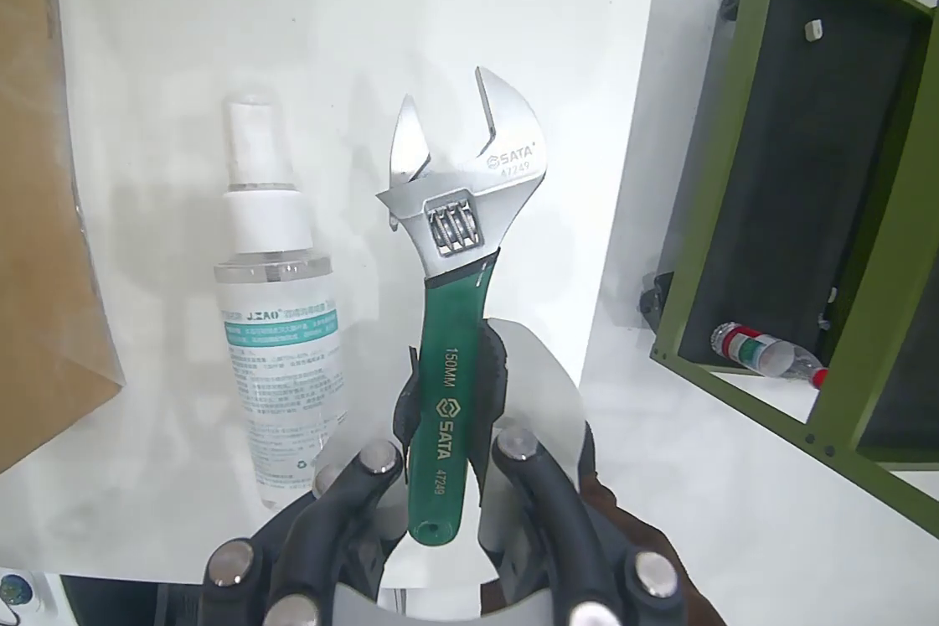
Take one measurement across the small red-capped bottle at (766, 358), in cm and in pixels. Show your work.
Actual size: about 6.7 cm
Opposite edges: (760, 376), (774, 337)
Size in the image = sqrt((774 - 760)^2 + (376 - 337)^2) = 41 px
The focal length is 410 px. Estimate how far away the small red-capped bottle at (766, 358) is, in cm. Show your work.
Distance from the camera = focal length * actual size / size in the image = 410 * 6.7 / 41 = 67.0 cm
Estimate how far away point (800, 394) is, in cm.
90.9
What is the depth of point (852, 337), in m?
0.402
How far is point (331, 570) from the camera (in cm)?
6.6
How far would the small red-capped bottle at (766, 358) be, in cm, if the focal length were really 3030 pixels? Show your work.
Distance from the camera = focal length * actual size / size in the image = 3030 * 6.7 / 41 = 495.1 cm
